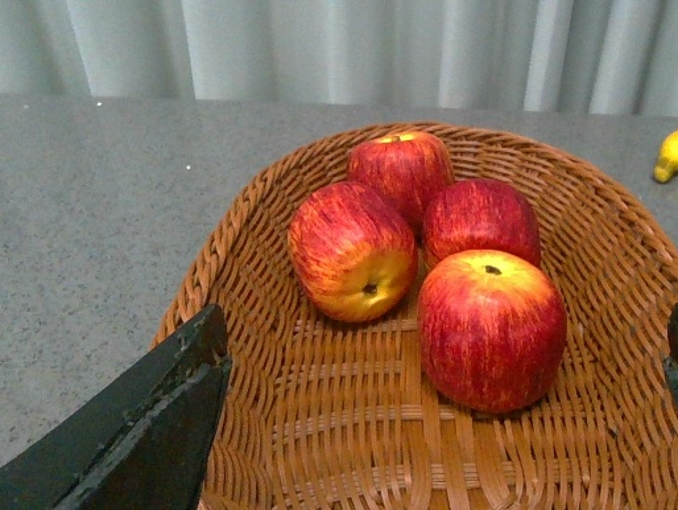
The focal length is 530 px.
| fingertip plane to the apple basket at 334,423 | 0.080 metres |
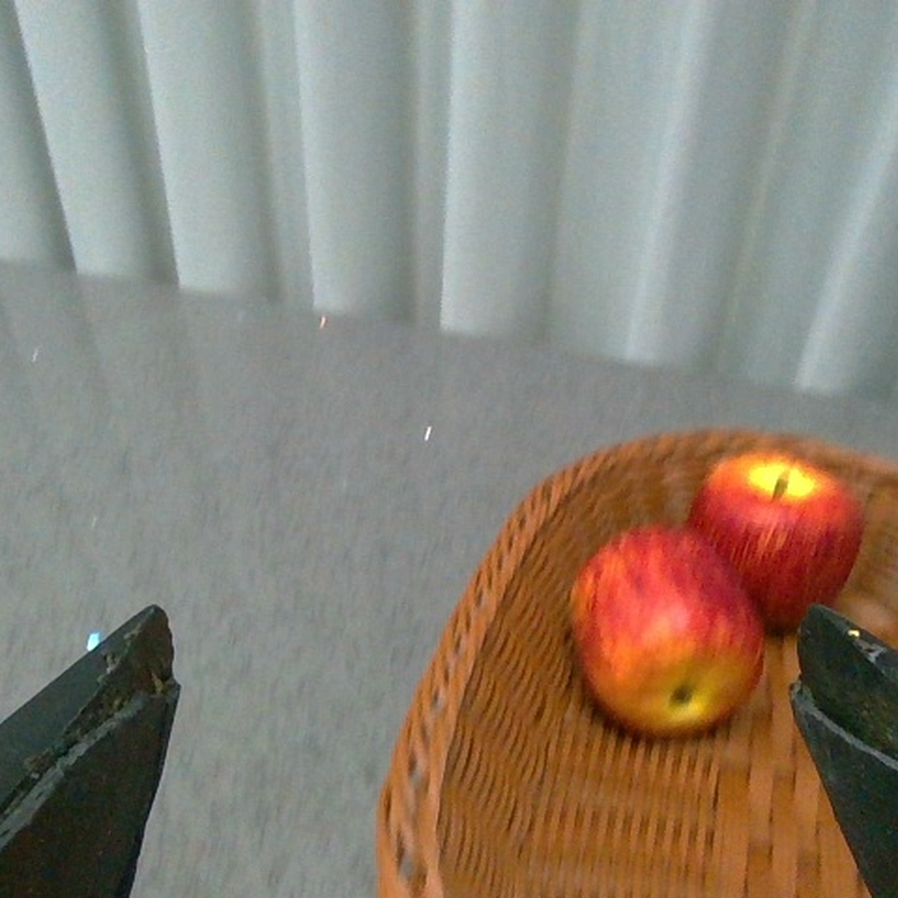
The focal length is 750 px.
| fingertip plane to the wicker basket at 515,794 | 0.094 metres |
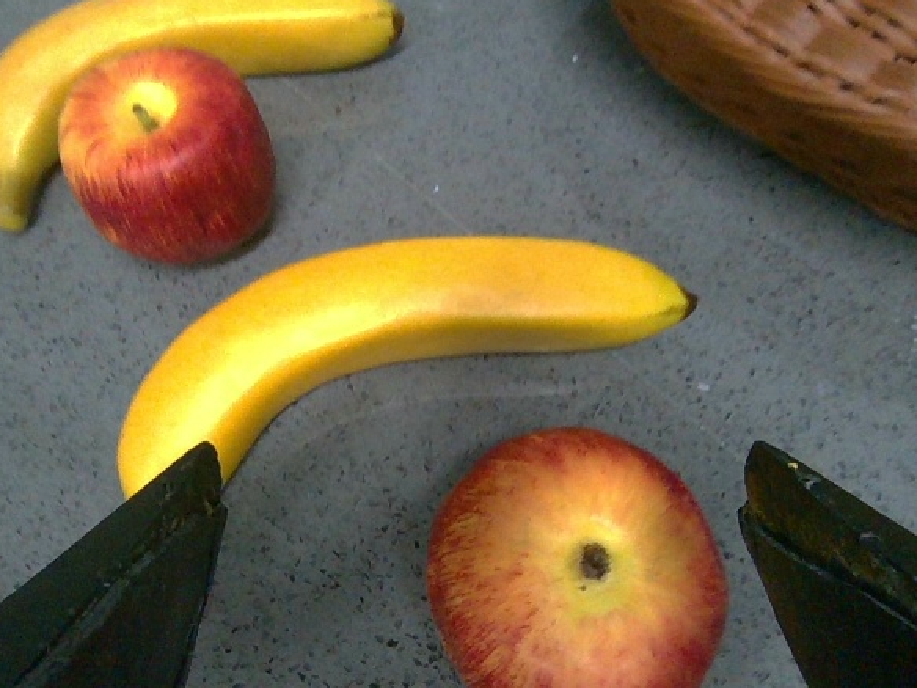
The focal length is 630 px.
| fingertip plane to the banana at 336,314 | 0.088 metres |
